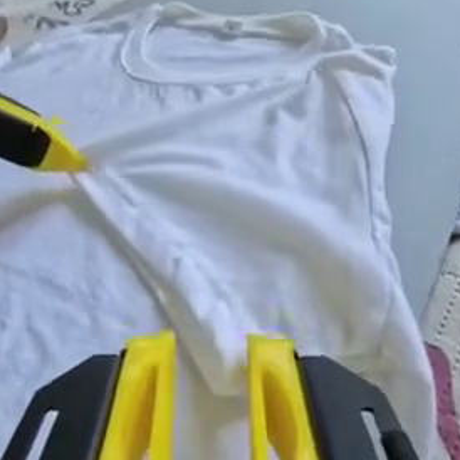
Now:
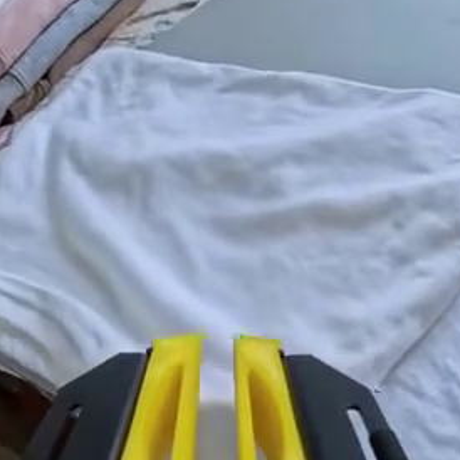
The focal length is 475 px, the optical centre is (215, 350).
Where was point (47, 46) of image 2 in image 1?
out of view
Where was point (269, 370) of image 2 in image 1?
moved
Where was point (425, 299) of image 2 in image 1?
out of view
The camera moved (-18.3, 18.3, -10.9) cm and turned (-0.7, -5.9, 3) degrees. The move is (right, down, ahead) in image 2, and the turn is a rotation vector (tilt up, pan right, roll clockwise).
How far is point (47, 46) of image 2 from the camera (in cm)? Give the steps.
Match in image 1: out of view, so can't triangulate
Depth by eye ≈ 63.3 cm
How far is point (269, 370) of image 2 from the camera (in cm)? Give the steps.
Match in image 1: it moved, so can't triangulate
Depth by eye ≈ 10.6 cm
